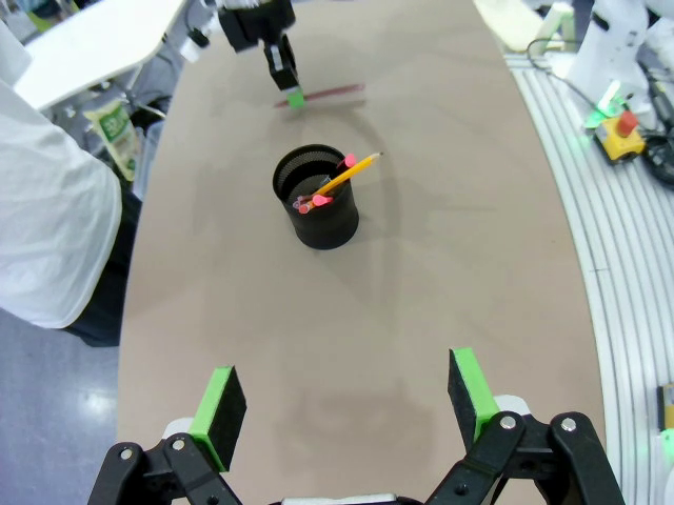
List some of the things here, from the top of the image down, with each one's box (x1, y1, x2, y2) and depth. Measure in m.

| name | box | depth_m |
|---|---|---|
| white table | [15, 0, 185, 110] | 0.799 |
| green snack bag | [83, 100, 140, 182] | 1.433 |
| black mesh pen holder | [273, 144, 359, 249] | 0.422 |
| yellow pencil | [313, 153, 383, 196] | 0.353 |
| pink pen | [333, 154, 357, 177] | 0.367 |
| pink pen | [312, 195, 334, 207] | 0.355 |

